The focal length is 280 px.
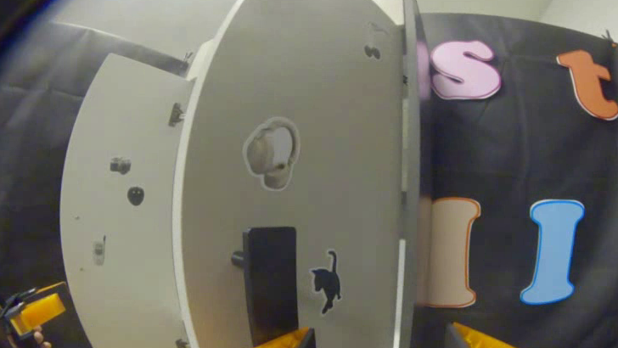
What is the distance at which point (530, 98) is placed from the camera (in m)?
0.54

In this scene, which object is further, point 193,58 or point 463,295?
point 193,58

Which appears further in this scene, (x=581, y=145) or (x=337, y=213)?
(x=581, y=145)

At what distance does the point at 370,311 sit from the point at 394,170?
19.5cm

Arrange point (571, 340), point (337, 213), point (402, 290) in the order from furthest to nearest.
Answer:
point (571, 340) > point (402, 290) > point (337, 213)

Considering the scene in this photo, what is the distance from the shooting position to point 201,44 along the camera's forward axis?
2.044ft

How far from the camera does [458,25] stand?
0.66 metres

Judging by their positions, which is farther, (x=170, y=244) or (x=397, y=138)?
(x=170, y=244)

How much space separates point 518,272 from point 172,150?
905mm

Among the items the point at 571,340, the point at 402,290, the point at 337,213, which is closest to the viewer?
the point at 337,213

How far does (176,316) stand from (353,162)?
576mm

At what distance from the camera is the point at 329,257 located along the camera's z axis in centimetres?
22.4

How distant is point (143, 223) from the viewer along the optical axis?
19.31 inches

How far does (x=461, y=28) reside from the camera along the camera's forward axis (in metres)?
0.66

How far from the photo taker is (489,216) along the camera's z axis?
0.55 meters

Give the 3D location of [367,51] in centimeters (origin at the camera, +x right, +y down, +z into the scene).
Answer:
(6.0, -17.3, 29.8)

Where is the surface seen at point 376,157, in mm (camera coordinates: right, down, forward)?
(73, -21, 293)

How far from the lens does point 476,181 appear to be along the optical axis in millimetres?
584

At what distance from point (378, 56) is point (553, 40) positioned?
2.468ft

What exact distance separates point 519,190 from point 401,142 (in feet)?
1.44

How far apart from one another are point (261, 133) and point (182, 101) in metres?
0.52

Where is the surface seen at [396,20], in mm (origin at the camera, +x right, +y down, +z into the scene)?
(124, -307, 384)

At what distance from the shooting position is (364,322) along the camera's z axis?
25.2 centimetres
